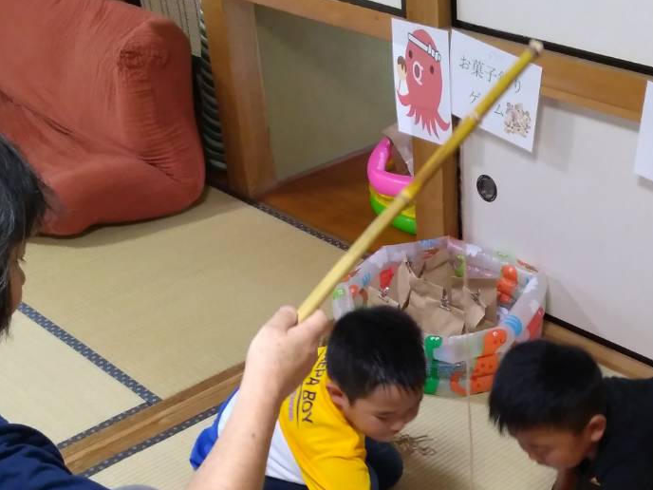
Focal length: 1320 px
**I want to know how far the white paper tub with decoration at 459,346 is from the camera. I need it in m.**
2.60

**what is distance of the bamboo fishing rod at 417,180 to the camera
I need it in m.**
1.68

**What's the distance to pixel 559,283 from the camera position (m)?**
2.79

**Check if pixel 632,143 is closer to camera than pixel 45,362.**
Yes.

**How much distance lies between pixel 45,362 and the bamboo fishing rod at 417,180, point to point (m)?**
1.45

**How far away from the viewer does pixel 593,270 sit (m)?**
2.68

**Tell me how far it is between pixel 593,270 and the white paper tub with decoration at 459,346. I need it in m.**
0.33

